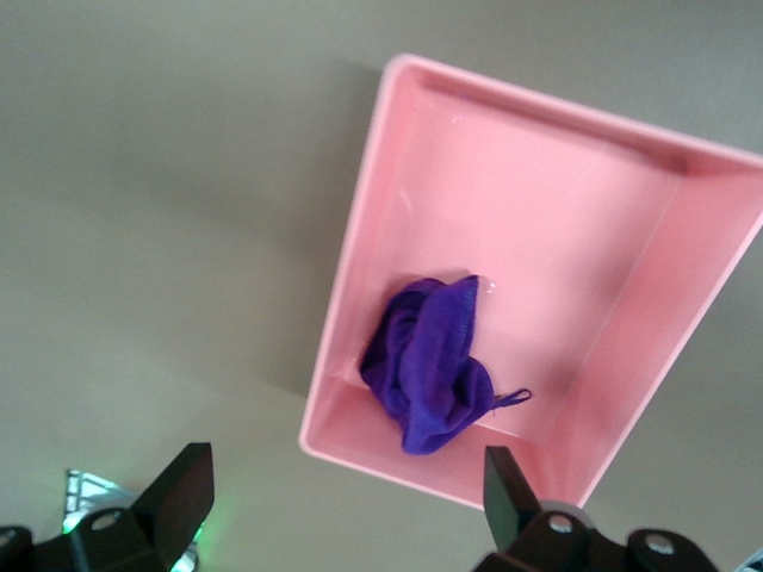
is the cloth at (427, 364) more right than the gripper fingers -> Yes.
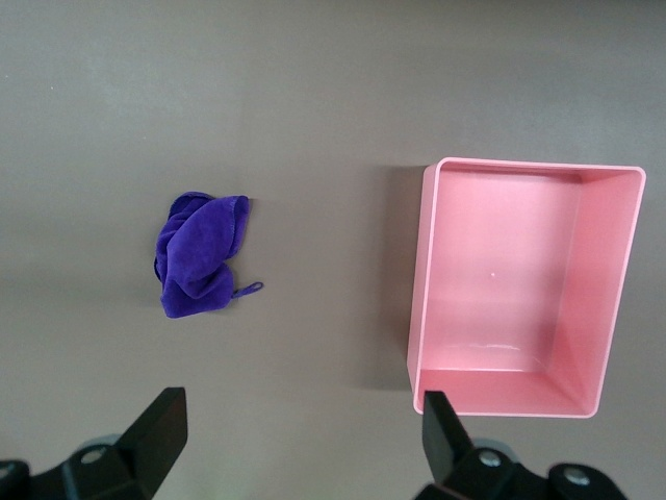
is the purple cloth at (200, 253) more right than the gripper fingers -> No.
